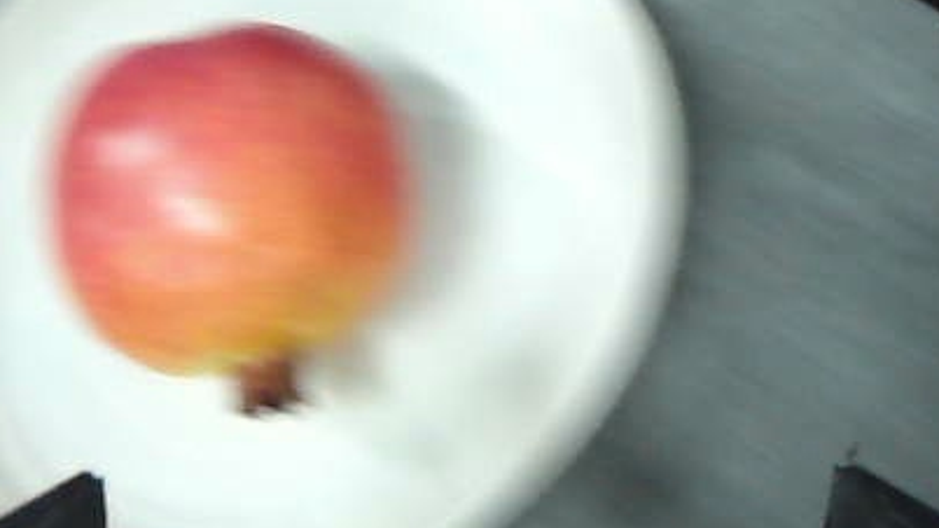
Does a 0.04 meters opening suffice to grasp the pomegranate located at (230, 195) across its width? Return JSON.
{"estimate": false}

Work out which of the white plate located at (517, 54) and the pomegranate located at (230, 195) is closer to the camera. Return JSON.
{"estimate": "pomegranate"}

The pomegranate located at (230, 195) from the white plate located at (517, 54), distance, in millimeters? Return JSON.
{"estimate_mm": 100}

